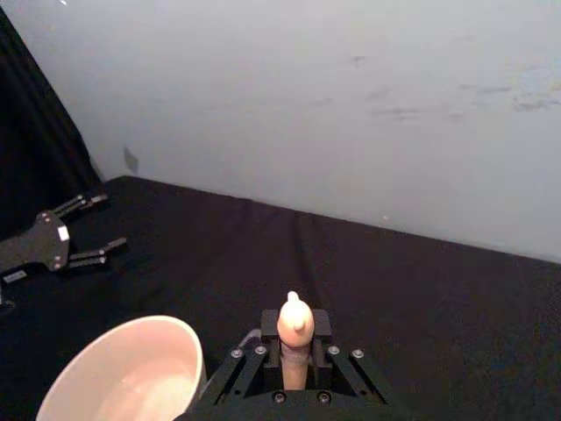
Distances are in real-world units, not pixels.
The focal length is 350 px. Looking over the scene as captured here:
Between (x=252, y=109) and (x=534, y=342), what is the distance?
0.41 m

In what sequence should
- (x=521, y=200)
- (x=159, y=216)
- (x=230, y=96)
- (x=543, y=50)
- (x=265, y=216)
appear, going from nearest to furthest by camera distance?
(x=543, y=50)
(x=521, y=200)
(x=230, y=96)
(x=265, y=216)
(x=159, y=216)

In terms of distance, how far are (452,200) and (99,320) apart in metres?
0.46

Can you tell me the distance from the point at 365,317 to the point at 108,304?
33.5cm

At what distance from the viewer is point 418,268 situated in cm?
38.8

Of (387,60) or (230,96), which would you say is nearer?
(387,60)

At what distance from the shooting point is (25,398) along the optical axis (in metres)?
0.36

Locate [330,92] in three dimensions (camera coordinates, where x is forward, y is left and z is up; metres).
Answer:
(0.407, -0.060, 0.140)

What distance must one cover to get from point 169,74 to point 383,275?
44.9 centimetres

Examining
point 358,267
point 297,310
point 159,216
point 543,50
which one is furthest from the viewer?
point 159,216

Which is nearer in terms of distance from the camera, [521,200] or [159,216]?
[521,200]

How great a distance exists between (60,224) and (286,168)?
300 mm

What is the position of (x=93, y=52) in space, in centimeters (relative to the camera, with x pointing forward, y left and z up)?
(65.2, 35.3, 30.2)

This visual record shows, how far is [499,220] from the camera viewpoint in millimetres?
371

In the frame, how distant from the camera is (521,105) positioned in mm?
303

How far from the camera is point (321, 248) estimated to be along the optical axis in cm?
45.5

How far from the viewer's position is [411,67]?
338mm

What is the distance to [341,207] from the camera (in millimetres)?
497

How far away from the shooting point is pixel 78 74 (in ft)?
2.39

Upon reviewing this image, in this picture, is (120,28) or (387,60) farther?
(120,28)

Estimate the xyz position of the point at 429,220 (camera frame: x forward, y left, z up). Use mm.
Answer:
(423, -185, -12)

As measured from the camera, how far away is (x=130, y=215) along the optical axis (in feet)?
2.20

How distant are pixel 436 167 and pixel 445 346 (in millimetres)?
186
